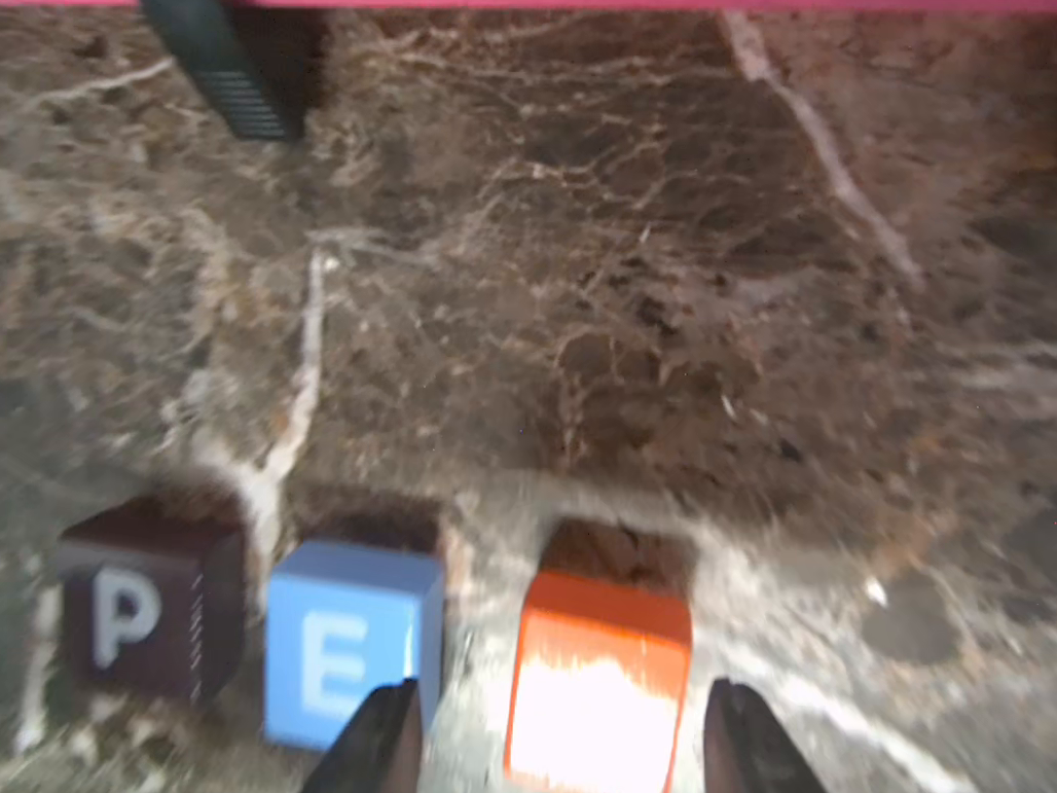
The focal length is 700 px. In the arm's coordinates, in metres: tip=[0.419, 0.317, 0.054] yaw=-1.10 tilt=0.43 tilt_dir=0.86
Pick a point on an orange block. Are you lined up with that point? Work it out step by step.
Orange block: pixel (604, 638)
Going straight down, the gripper lands at: (583, 631)
Error right in the picture ≈ 0.003 m
Error up in the picture ≈ 0.000 m
Picture right, in the arm's axes = (cos(yaw), sin(yaw)) = (cos(-1.10), sin(-1.10)) = (0.454, -0.891)
Picture up, in the arm's axes = (-sin(yaw), cos(yaw)) = (0.891, 0.454)
Move = error right * picture right + error up * picture up = 0.003 * (0.454, -0.891) + 0.000 * (0.891, 0.454) = (0.001, -0.003) m
Goal = tip + move = (0.419, 0.317) + (0.001, -0.003) = (0.420, 0.314) m
Length of the move = sqrt(0.001^2 + (-0.003)^2) = 0.003 m
Lined up (within 0.02 m)? 0.003 < 0.02, so yes
